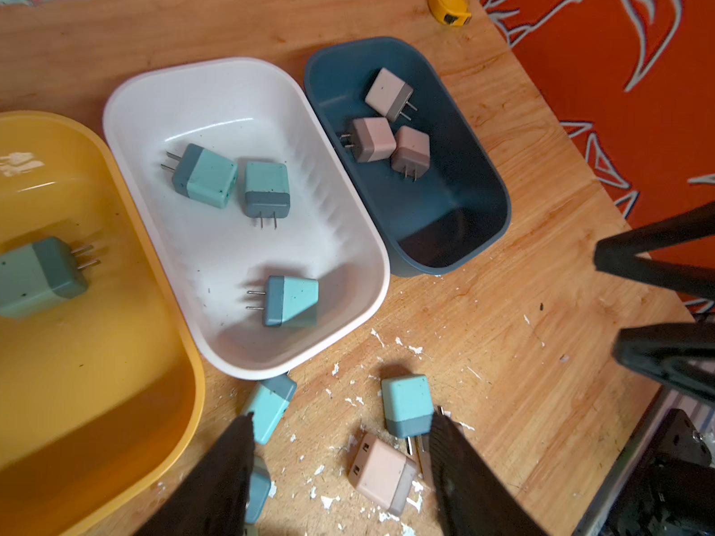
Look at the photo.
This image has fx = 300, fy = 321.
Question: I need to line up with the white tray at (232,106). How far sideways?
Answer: left by 10.6 centimeters

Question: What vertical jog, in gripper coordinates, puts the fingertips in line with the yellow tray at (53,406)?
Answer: down by 9.9 centimeters

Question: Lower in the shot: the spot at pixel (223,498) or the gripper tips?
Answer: the spot at pixel (223,498)

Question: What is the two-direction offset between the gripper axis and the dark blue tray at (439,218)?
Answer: right by 12.4 centimeters; down by 4.0 centimeters

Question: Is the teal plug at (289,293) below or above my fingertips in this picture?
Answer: above

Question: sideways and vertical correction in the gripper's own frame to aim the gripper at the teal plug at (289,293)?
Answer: left by 4.2 centimeters; down by 5.7 centimeters

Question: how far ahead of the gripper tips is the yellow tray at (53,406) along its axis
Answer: 8.6 centimeters

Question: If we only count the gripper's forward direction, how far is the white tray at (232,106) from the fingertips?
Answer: 27.3 centimeters

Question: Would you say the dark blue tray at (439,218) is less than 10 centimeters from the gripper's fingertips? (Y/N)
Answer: N

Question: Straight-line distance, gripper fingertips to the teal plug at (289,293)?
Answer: 17.5 centimeters

